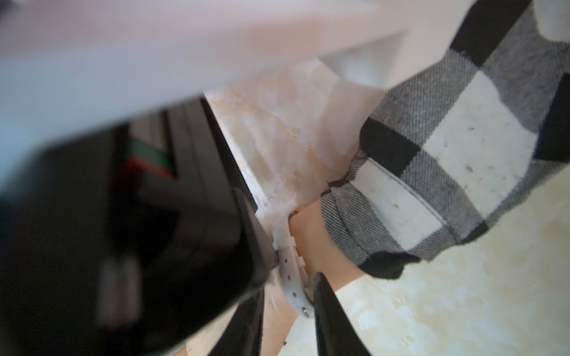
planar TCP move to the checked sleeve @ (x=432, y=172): 2.4 in right / 2.1 in up
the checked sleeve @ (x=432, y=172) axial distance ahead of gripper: 0.5 in
